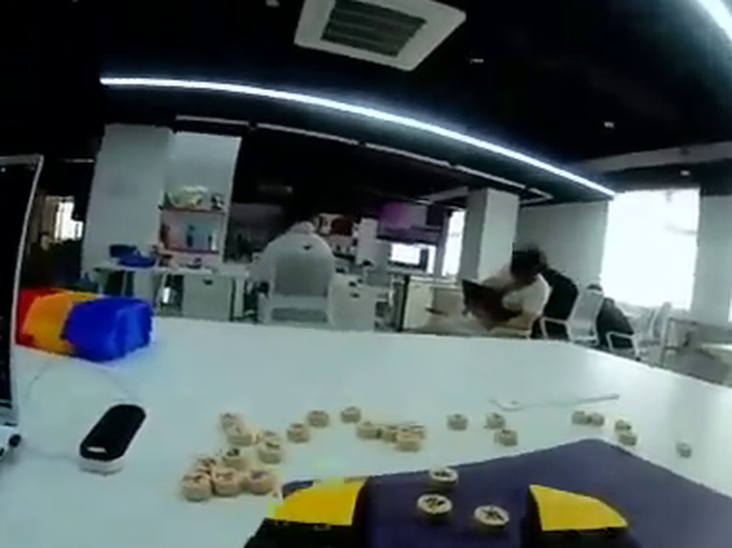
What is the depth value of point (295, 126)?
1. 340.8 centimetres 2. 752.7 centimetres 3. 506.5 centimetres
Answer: 3. 506.5 centimetres
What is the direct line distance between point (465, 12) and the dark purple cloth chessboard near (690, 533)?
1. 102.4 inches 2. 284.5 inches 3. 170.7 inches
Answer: 1. 102.4 inches
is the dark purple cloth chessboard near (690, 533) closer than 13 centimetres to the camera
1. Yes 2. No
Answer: 2. No
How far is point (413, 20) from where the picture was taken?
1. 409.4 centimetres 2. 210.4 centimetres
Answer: 2. 210.4 centimetres
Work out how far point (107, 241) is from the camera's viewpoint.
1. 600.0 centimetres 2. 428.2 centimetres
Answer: 2. 428.2 centimetres
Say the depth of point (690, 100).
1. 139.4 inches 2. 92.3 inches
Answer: 2. 92.3 inches
